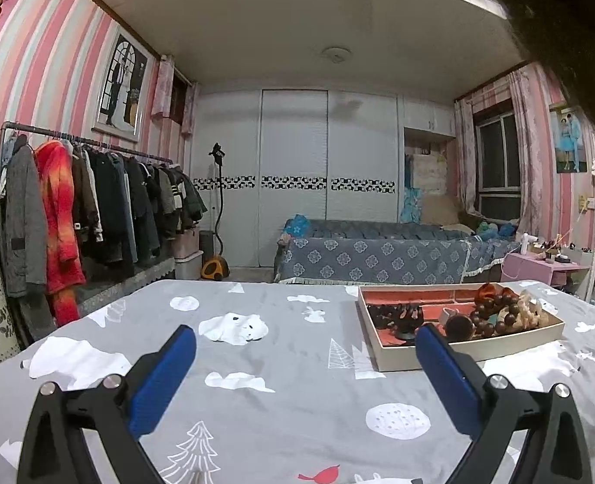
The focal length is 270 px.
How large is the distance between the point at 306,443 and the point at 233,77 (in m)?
3.97

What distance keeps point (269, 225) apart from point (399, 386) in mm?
3425

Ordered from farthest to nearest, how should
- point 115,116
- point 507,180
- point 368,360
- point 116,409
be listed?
1. point 507,180
2. point 115,116
3. point 368,360
4. point 116,409

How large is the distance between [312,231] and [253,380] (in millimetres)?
2726

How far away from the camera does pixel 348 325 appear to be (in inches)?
16.45

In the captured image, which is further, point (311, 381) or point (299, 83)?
point (299, 83)

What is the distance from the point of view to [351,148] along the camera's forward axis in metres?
3.48

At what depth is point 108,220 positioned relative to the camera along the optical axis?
128.0 cm

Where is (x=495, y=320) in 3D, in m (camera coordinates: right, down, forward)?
(0.333, 0.131, 0.346)

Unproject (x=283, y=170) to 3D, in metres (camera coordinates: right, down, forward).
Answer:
(-0.188, -0.973, 3.542)

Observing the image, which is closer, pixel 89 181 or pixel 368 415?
pixel 368 415

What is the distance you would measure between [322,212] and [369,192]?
71.8 cm

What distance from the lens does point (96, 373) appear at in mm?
223

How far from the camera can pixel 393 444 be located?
166mm

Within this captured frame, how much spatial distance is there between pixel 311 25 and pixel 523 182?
102.38 inches

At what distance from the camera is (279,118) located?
11.272 feet

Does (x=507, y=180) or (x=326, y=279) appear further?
(x=507, y=180)

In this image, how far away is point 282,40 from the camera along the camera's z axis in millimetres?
2280

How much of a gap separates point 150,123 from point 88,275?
1786 mm

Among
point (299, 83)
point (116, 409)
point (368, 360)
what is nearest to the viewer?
point (116, 409)

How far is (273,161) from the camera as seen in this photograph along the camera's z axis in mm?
3526

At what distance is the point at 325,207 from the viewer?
359.7cm

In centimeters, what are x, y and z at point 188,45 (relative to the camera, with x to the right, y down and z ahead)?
(-121.3, -216.7, 216.8)
